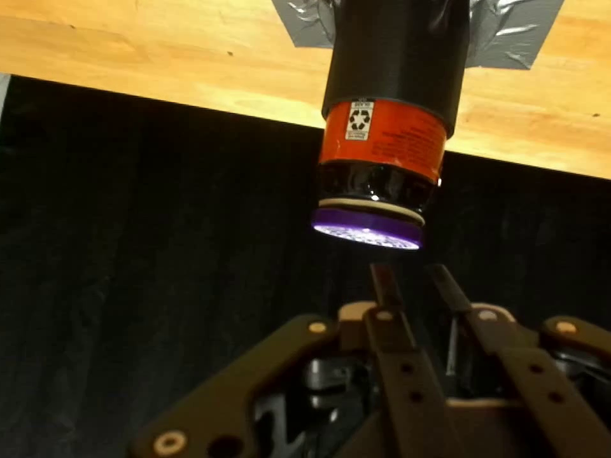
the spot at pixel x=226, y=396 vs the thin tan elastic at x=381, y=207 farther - the thin tan elastic at x=381, y=207
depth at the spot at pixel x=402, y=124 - 24.6 centimeters
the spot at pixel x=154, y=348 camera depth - 87.8 centimeters
